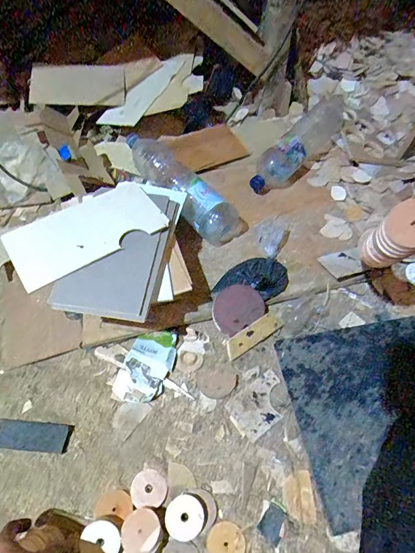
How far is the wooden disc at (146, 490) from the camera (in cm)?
50.9
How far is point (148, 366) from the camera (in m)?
0.60
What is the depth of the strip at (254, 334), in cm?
64.4
